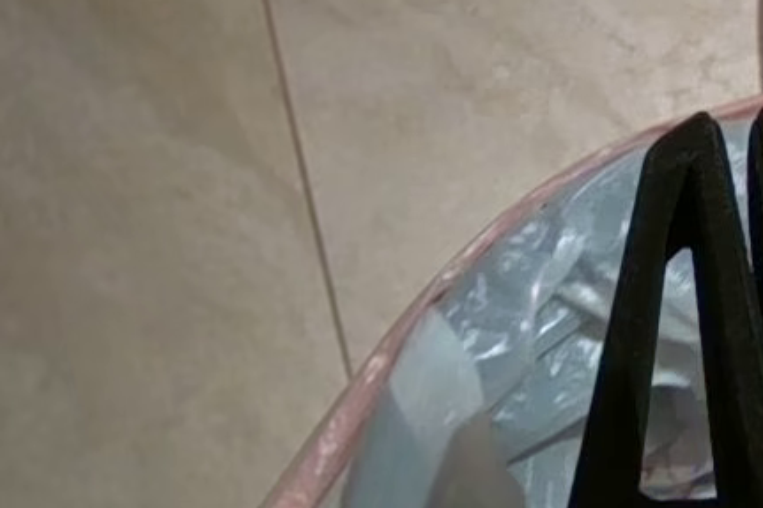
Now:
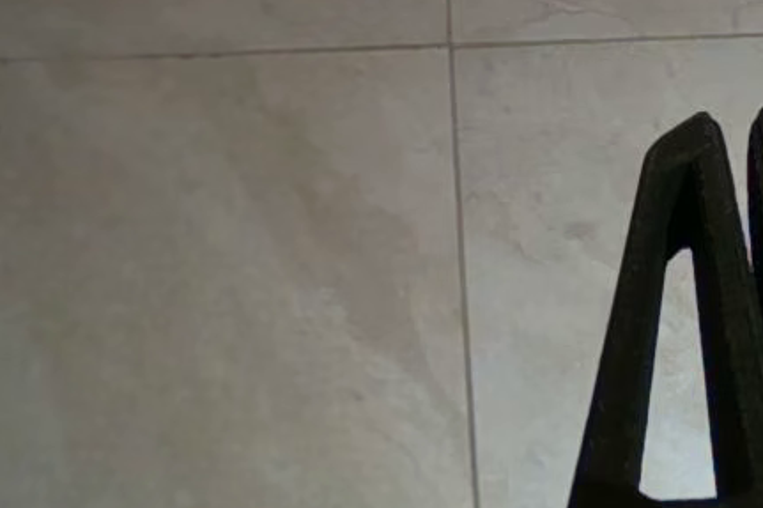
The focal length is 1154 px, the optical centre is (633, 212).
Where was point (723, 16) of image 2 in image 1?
out of view
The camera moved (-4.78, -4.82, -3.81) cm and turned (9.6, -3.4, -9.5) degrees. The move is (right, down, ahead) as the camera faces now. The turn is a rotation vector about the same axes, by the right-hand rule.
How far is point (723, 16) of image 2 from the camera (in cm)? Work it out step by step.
Same point in image 1: out of view, so can't triangulate
Depth by eye ~ 81.7 cm
